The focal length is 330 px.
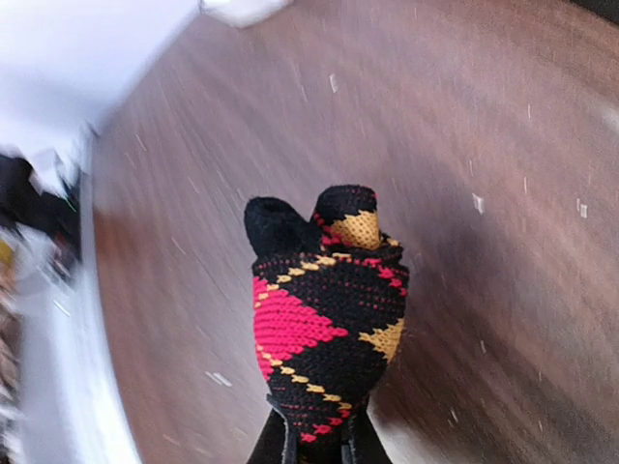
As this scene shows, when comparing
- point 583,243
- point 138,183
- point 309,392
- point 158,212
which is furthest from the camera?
point 138,183

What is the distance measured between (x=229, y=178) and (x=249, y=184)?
0.02m

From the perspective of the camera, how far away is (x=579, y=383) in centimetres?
8.9

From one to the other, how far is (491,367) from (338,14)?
0.27 meters

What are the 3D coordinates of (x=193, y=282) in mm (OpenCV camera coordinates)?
(-85, 37, 219)

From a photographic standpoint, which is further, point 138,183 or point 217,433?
point 138,183

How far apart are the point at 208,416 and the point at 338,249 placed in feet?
0.54

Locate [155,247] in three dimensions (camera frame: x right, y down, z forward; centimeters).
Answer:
(-13.8, 1.6, 26.1)

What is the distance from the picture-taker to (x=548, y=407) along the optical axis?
0.306 feet

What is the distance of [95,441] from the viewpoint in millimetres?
240

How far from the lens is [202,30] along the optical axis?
1.275ft

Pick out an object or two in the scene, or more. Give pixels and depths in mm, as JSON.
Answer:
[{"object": "socks", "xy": [324, 309], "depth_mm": 72}]

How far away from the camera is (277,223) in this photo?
0.08 meters

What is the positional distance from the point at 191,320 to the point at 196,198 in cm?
9.6

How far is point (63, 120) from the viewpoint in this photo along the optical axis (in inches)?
17.32

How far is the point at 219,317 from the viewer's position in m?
0.20

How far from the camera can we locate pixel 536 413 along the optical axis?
0.10 meters

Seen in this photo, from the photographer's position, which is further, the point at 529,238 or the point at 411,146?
the point at 411,146
